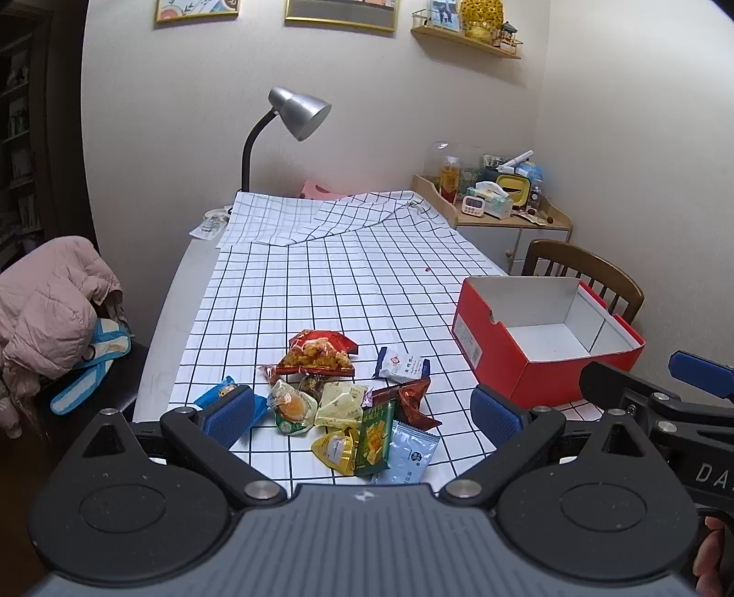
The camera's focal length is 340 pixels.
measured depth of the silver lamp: 0.80 metres.
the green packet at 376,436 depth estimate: 0.35 metres.
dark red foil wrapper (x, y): 408,400
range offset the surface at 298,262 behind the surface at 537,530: 0.73 metres.
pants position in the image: Pants not found.
